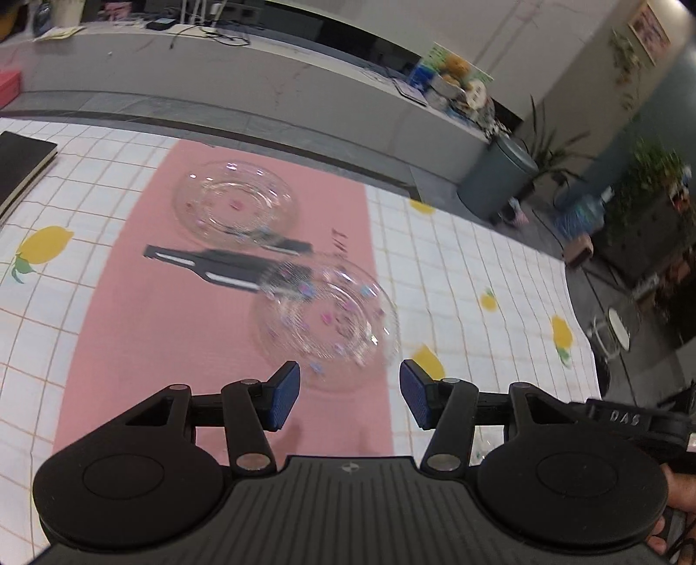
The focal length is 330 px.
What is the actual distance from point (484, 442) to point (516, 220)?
5.166 ft

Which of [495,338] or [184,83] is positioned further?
[184,83]

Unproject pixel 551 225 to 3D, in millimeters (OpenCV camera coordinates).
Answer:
(1518, -501, 2082)

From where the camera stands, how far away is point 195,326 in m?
0.26

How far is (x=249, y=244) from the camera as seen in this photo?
0.33 metres

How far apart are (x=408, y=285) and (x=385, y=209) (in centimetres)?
13.6

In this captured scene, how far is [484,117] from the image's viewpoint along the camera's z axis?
1.44m

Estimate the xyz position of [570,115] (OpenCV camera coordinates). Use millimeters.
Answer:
(1344, -1077, 1430)

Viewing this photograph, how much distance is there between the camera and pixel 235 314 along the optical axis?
0.928 ft

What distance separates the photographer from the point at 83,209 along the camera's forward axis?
0.26 metres

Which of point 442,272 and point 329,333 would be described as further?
point 442,272

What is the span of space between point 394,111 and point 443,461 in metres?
1.48

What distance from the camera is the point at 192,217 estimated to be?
318mm

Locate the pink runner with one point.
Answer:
(131,330)

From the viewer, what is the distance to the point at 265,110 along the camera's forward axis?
1.22 m

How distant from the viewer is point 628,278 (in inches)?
96.51

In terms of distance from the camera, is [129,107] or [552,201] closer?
[129,107]

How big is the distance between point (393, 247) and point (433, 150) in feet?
4.09
